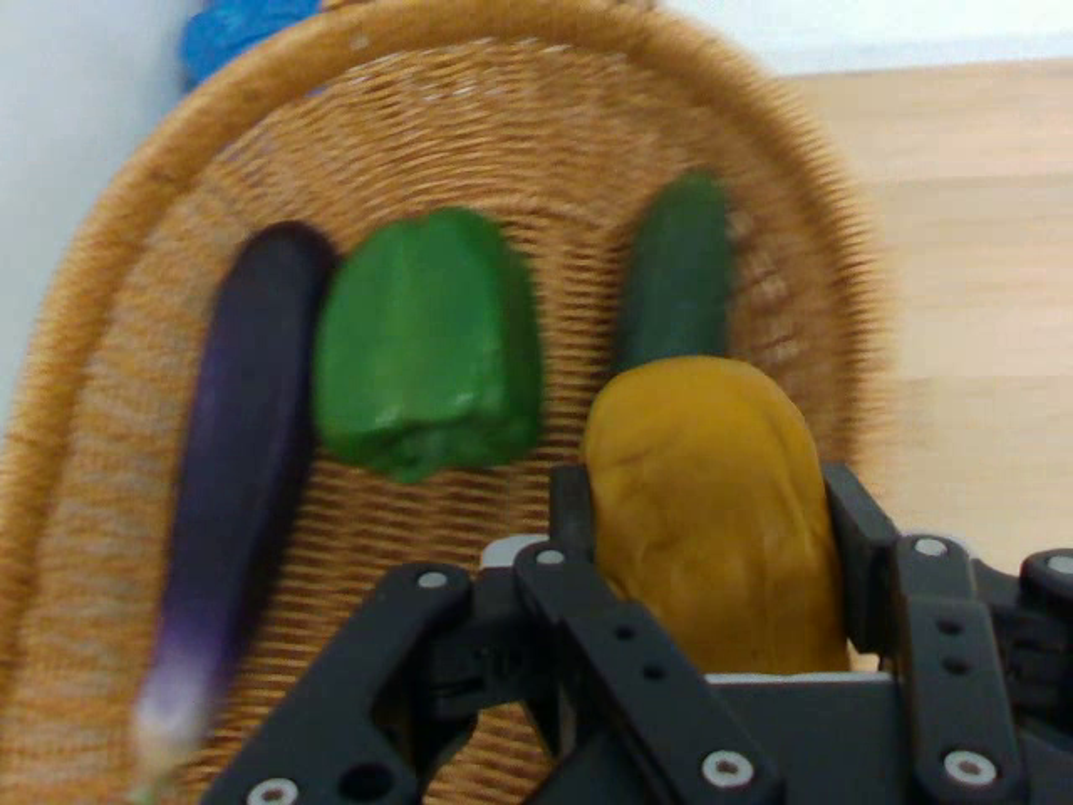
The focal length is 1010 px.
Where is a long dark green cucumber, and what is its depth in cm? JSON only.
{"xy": [678, 267], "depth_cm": 31.4}
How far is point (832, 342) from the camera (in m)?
0.298
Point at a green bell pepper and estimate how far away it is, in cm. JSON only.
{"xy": [426, 346], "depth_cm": 30.0}
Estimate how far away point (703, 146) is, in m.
0.328
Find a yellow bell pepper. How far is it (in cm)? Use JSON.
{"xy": [720, 512], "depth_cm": 17.0}
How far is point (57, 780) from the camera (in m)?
0.321
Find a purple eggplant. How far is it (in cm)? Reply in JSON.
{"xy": [242, 470], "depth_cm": 32.4}
